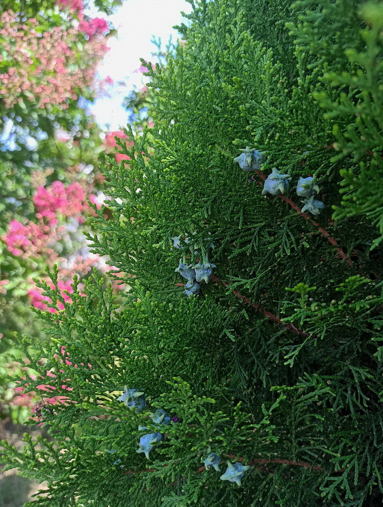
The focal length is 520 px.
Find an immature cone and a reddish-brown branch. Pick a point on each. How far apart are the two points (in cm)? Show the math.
Immature cone: pixel (250, 159), depth ≈ 30.6 cm
Reddish-brown branch: pixel (240, 460), depth ≈ 32.1 cm
Offset in the image plane ≈ 18.5 cm
Depth offset = 32.1 − 30.6 = 1.5 cm
Distance = √(offset in the image plane² + depth offset²) = √(18.5² + 1.5²) = 18.6 cm
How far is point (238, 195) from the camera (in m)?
0.331
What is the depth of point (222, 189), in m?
0.331
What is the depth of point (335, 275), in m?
0.333
